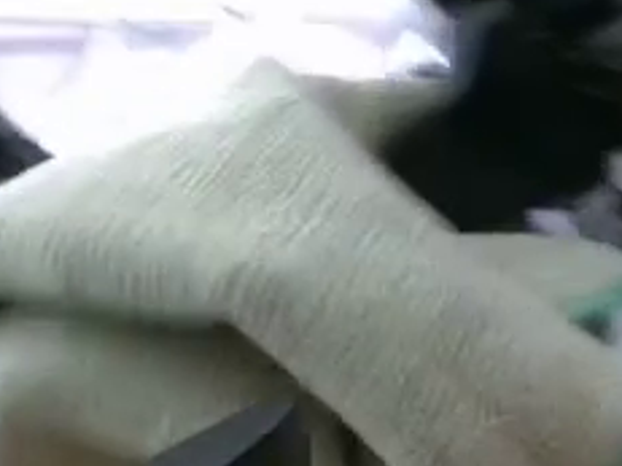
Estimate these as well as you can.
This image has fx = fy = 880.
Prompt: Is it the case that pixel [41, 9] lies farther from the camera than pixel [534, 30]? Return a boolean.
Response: True

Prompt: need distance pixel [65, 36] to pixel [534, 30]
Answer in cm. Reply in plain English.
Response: roughly 287.1 centimetres

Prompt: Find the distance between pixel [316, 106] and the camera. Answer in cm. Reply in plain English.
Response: Maybe 21.7 centimetres.

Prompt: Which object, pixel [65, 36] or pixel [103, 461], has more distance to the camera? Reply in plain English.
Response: It would be pixel [65, 36].

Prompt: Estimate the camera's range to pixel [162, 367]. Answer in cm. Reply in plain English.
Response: About 19.5 centimetres.

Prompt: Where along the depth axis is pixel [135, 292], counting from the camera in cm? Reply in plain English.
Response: Estimated at 19.1 centimetres.

